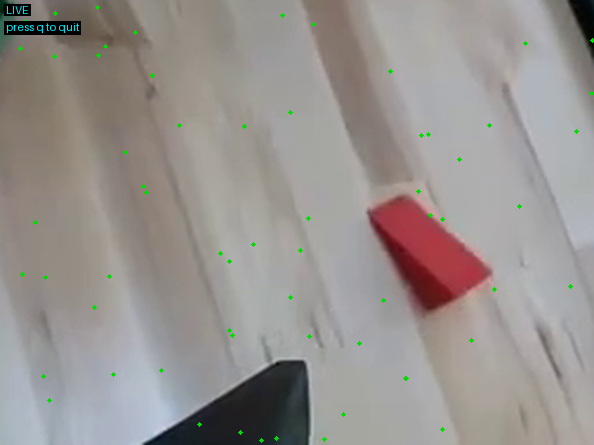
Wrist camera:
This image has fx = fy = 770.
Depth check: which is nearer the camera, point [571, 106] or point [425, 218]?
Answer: point [425, 218]
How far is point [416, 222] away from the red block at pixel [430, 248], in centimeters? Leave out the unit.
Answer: 1.8
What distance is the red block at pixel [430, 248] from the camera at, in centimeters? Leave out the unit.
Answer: 38.2
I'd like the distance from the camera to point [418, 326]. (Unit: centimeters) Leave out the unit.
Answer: 37.9
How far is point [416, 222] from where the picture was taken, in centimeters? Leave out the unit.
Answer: 39.3
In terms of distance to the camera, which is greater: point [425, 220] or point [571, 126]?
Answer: point [571, 126]
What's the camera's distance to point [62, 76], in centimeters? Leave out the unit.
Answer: 35.0
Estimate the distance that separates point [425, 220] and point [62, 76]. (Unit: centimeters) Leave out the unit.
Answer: 18.2
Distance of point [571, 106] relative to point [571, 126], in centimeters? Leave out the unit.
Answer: 1.7
